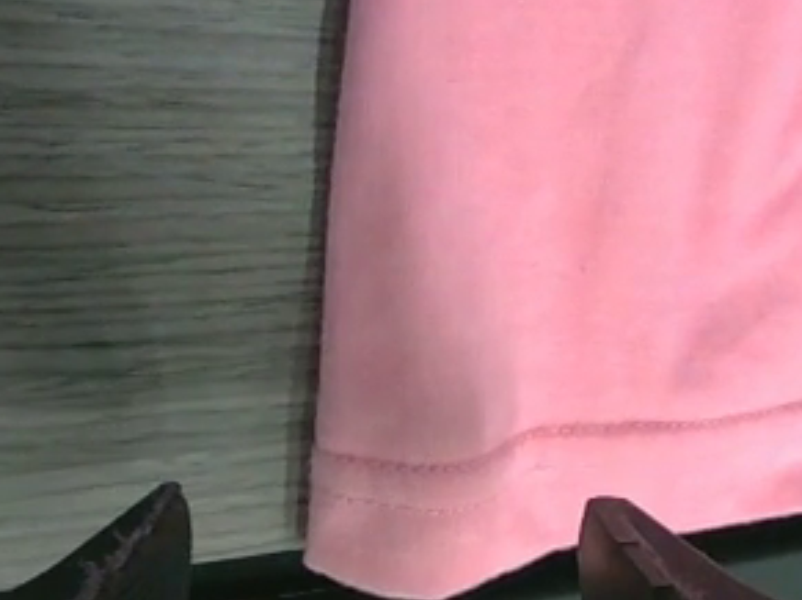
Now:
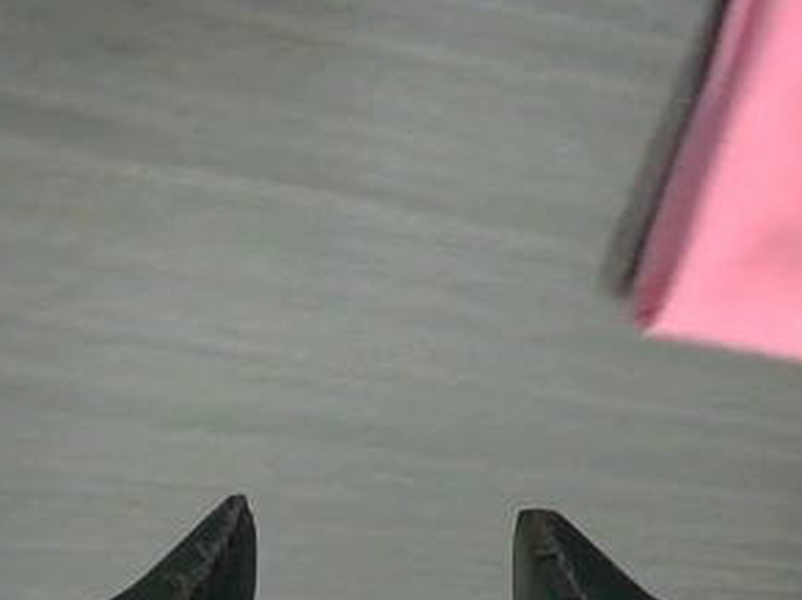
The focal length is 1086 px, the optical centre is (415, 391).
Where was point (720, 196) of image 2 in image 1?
out of view
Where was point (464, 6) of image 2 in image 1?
out of view
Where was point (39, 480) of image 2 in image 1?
out of view
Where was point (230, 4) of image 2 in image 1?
out of view
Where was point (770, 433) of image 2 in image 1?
out of view
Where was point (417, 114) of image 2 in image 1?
out of view
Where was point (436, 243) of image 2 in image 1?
out of view
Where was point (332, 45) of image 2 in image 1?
out of view
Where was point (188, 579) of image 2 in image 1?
on the gripper
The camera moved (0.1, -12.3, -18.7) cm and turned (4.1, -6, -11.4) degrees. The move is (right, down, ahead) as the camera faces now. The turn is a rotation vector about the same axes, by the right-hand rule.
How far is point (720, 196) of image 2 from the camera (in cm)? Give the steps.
In image 1: out of view, so can't triangulate
Depth by eye ≈ 24.9 cm
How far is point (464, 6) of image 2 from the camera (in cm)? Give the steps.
In image 1: out of view, so can't triangulate
Depth by eye ≈ 23.0 cm
